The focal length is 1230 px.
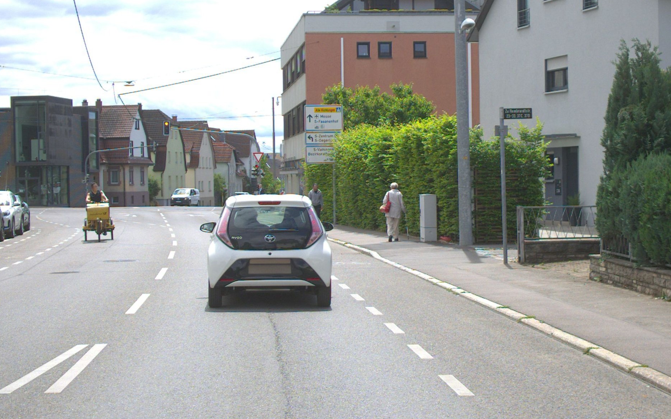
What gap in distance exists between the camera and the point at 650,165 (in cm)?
1724

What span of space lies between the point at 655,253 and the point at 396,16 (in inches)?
1943

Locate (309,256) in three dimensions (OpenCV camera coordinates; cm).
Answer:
(-33, 58, 1521)

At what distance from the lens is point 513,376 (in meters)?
10.1

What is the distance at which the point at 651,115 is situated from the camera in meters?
17.6

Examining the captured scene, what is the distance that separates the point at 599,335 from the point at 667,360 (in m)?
1.88

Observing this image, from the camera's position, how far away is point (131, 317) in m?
14.8

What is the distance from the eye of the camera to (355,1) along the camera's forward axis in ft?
217

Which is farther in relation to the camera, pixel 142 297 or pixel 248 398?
pixel 142 297

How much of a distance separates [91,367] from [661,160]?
9.33 metres

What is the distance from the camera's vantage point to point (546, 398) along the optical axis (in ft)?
29.6

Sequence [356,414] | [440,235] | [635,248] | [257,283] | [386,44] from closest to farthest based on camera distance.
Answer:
[356,414], [257,283], [635,248], [440,235], [386,44]

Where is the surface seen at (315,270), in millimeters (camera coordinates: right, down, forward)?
(-245, 750, 15174)

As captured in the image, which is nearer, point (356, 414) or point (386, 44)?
point (356, 414)

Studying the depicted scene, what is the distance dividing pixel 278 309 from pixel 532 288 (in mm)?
4338

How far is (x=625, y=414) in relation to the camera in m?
8.40

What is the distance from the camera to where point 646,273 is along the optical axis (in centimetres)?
1638

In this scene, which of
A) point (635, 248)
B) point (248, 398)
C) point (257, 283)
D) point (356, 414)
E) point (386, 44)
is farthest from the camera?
point (386, 44)

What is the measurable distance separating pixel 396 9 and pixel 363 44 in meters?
4.68

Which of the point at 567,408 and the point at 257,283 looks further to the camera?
the point at 257,283

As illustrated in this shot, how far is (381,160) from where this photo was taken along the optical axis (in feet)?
127

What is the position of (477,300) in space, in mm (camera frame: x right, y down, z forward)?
(1972, 1252, 17042)

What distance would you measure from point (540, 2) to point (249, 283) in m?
26.4
